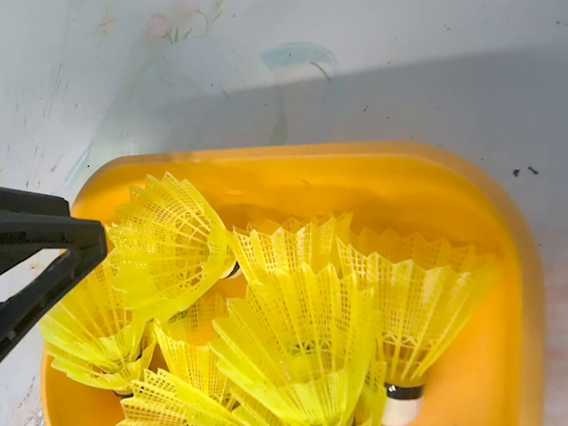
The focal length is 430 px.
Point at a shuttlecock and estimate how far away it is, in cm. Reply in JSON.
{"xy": [168, 236], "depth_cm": 22.4}
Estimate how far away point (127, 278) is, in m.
0.22
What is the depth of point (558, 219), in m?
0.18
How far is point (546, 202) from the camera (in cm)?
18.8
